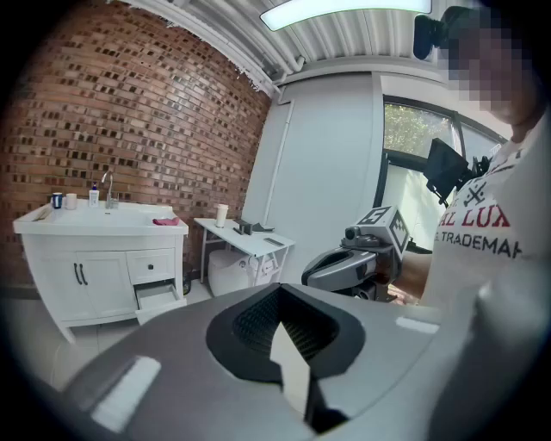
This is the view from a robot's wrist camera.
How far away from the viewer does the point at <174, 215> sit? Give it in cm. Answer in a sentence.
The depth is 95.0 centimetres.

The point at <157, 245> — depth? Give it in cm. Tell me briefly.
Approximately 60.9 centimetres.

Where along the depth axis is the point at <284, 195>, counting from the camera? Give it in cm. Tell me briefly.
Maybe 146.4 centimetres.

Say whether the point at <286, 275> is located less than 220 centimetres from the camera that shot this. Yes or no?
Yes

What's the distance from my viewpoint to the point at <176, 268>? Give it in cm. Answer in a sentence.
It's 71.0 centimetres away.

